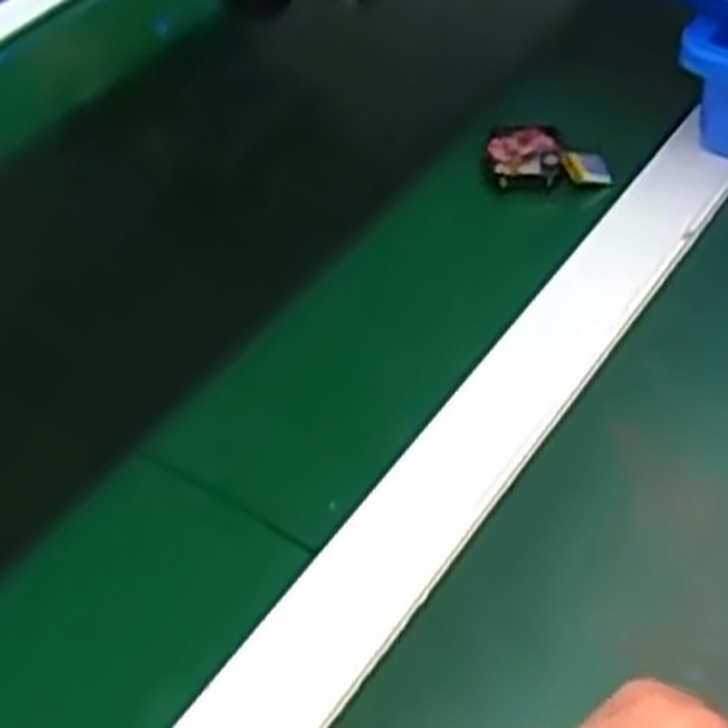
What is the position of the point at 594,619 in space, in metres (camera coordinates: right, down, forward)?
(0.076, 0.084, 0.409)

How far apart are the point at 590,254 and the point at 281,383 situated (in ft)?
0.742

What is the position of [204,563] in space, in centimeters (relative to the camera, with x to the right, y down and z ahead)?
(-5.9, 7.4, 44.7)

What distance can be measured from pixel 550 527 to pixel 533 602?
0.092 ft

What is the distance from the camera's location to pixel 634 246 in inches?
24.64

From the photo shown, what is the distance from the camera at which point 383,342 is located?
511 millimetres

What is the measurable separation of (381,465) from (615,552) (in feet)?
0.315

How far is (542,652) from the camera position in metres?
0.404

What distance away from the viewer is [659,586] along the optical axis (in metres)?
0.419

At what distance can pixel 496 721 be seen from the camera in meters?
0.394

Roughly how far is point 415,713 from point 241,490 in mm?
112

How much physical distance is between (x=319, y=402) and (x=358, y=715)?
0.452 ft

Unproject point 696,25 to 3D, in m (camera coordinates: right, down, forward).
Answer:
(0.150, -0.153, 0.544)

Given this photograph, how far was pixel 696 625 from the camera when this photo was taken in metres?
0.410

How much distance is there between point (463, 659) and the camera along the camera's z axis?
1.320 ft

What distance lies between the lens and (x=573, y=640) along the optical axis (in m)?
0.405

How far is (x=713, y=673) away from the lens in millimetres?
399
